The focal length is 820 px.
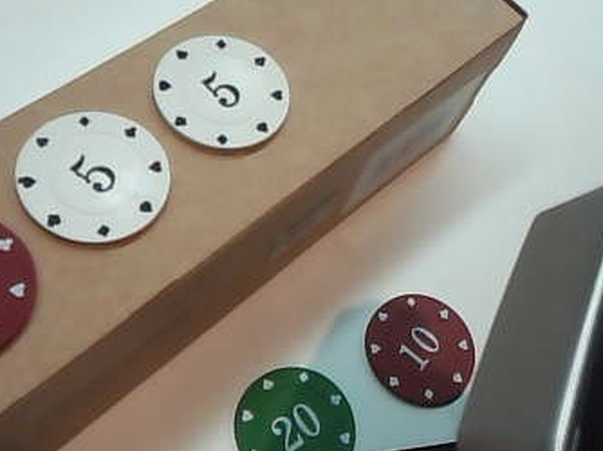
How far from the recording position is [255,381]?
263 millimetres

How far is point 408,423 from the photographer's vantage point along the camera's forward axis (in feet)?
0.887

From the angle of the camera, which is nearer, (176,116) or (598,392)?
(598,392)

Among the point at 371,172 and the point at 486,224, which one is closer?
the point at 371,172

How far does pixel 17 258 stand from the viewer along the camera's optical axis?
0.193m

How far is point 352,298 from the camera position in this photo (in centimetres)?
28.5

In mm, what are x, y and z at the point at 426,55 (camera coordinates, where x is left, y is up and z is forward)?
(-39, 53, 253)

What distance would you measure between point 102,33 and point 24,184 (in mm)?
126

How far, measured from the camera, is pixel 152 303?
0.202 m

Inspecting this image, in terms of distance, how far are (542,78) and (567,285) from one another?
227 mm

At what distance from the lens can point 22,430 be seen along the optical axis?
20.1 cm

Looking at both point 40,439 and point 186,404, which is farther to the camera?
point 186,404

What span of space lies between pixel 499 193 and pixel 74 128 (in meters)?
0.173

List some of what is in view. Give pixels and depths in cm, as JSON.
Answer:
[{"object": "green chip", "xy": [296, 430], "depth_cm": 25.9}]

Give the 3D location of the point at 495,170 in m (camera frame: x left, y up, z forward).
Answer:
(-0.076, 0.022, 0.324)

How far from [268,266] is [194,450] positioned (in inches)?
2.39

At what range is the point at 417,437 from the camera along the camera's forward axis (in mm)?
269

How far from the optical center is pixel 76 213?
0.202m
